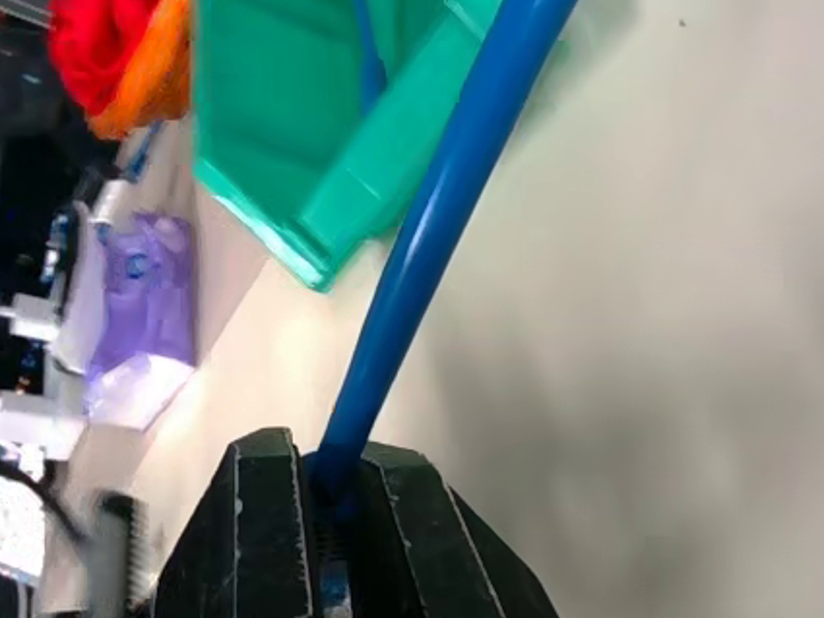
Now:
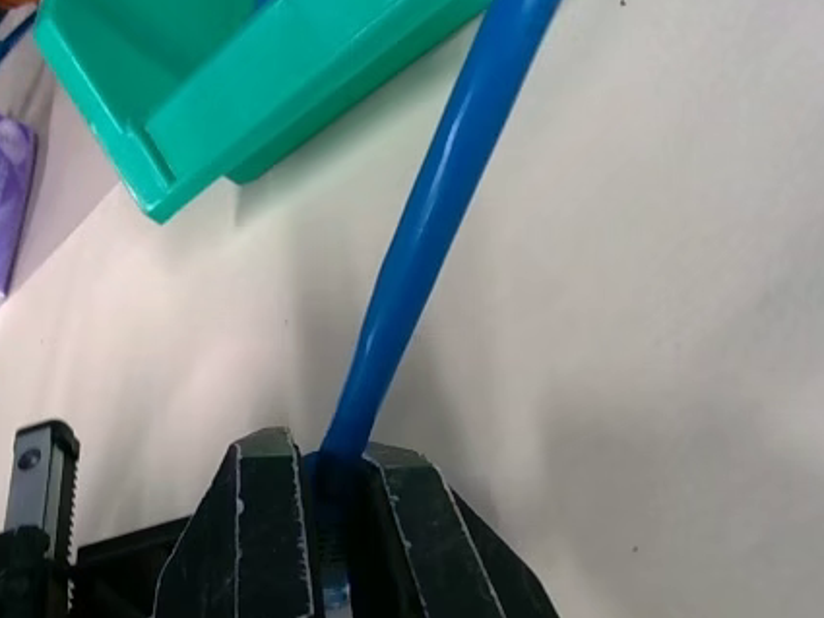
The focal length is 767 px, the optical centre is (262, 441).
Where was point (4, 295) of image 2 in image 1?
[194, 369]
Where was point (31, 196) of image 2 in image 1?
[196, 278]
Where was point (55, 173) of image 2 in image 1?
[212, 254]
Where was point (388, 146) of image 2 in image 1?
[504, 184]
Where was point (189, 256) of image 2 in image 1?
[349, 309]
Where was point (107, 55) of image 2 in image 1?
[254, 170]
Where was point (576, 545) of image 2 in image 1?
[733, 499]
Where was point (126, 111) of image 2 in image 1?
[279, 211]
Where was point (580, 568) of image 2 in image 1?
[739, 518]
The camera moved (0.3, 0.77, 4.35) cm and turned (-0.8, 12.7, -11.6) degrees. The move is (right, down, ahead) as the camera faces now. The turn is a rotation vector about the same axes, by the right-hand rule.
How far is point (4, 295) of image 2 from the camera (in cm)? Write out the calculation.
Same point in image 1: (194, 369)
Lens distortion: small
With the camera's turn undone = (194, 369) rotated by (0.8, -12.7, 11.6) degrees = (35, 324)
Parallax in x = 35 - 4 = 31 px
Pixels from centre = 35 - 262 = -227 px
Depth = (focal length * move right - pixels from centre * move ahead) / parallax = (767 * 0.3 - (-227) * 4.35) / 31 = (230.1 - (-987.45)) / 31 = 1217.55 / 31 = 39.3 cm
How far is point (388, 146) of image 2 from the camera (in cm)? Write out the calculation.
Same point in image 1: (504, 184)
Lens distortion: small
With the camera's turn undone = (504, 184) rotated by (0.8, -12.7, 11.6) degrees = (373, 220)
Parallax in y = 220 - 146 = 74 px
Pixels from centre = 220 - 441 = -221 px
Depth = (focal length * move down - pixels from centre * move ahead) / parallax = (767 * 0.77 - (-221) * 4.35) / 74 = (590.59 - (-961.35)) / 74 = 1551.94 / 74 = 21.0 cm
